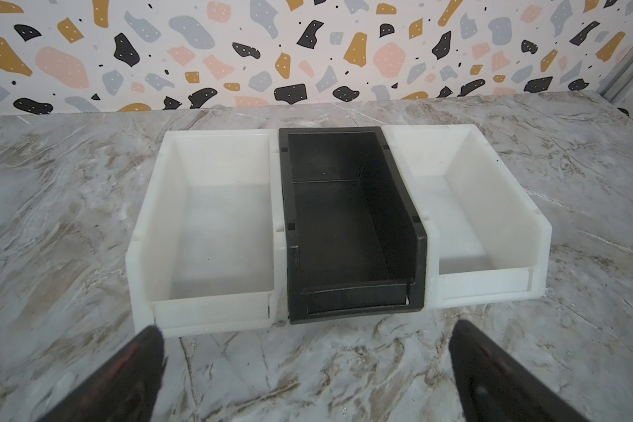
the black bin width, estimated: 12 cm.
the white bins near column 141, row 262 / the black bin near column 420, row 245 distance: 23 cm.
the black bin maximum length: 18 cm.
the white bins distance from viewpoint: 22 cm.
